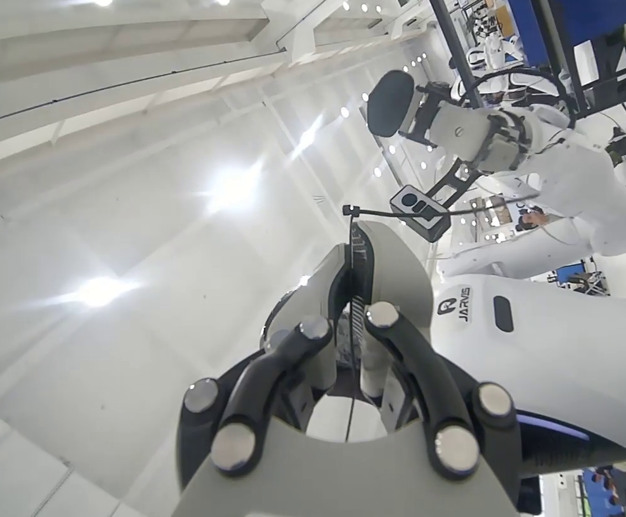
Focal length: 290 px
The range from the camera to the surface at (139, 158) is 2.772 m.
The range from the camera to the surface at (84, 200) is 2.509 m.
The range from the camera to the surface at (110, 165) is 2.634 m.
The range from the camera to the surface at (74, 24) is 2.411 m.
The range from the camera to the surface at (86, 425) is 2.382 m.
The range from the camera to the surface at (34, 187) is 2.352 m.
